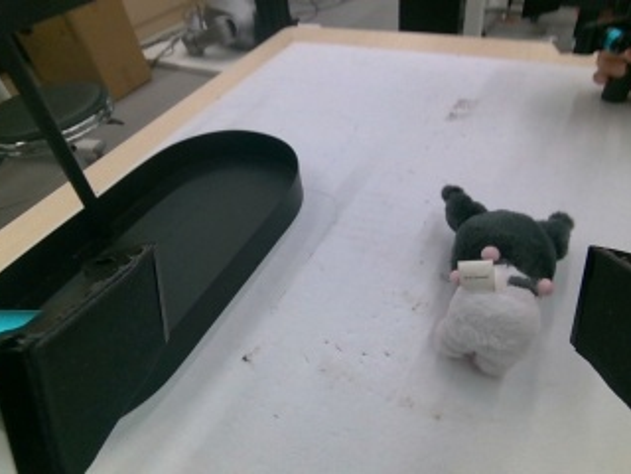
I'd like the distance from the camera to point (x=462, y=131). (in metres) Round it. 0.43 metres
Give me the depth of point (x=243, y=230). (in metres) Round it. 0.36 metres
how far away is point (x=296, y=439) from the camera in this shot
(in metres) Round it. 0.23 metres
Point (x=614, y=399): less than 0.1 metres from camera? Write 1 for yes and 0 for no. 0
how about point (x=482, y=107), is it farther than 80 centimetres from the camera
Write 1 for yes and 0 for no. 0
